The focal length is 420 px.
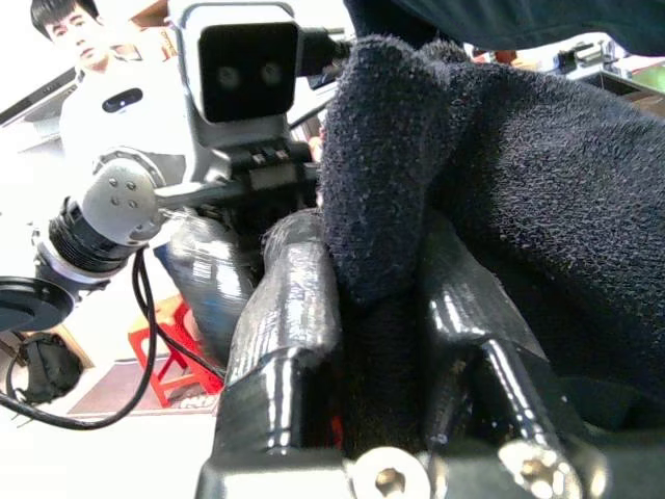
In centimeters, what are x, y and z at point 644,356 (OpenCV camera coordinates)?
(5.9, 2.1, 7.9)

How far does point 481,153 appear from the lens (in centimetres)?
9.1

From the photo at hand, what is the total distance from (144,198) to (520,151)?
8.35 inches

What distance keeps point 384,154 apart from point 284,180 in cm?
11.2

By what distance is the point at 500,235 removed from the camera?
0.088m

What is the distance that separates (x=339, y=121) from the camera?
0.063 m

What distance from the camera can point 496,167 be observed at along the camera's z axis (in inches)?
3.54

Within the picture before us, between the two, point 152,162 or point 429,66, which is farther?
point 152,162

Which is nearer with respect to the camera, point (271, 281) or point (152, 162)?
point (271, 281)

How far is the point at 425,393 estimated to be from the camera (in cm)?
6.6

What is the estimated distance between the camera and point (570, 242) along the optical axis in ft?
0.261

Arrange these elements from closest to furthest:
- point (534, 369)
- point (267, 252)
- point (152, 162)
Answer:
point (534, 369), point (267, 252), point (152, 162)

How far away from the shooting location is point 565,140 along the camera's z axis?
0.087 metres

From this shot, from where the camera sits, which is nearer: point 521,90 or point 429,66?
point 429,66

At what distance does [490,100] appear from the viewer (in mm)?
91

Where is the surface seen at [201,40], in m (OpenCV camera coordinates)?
(-0.044, -0.069, 0.141)

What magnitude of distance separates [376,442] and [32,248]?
28.9 centimetres

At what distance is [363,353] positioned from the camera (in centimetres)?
7.1

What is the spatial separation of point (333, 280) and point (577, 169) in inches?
2.22

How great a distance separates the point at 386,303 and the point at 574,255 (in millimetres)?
39

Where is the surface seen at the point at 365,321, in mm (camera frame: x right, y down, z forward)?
(5, 13, 70)

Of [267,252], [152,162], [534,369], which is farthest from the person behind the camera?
[152,162]

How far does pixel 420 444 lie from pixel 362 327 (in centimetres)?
2.2
